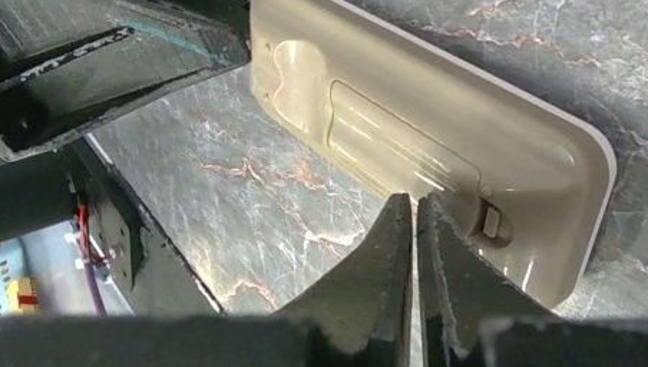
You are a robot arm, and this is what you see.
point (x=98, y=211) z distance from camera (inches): 18.3
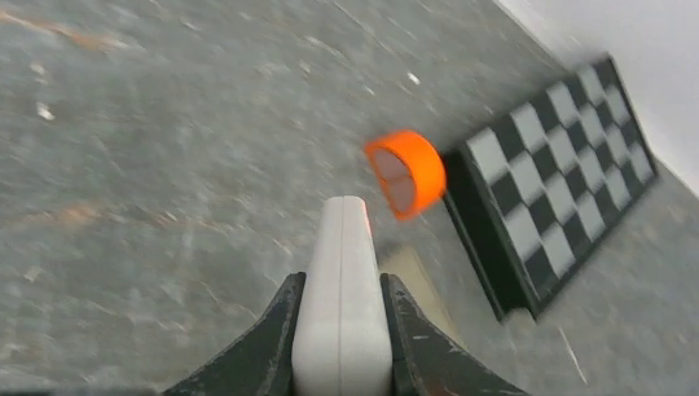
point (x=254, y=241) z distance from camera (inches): 14.0
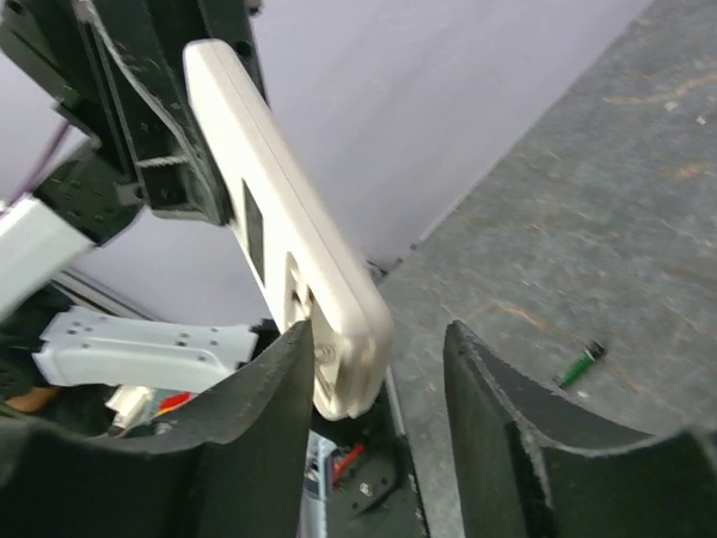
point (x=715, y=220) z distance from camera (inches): 13.8
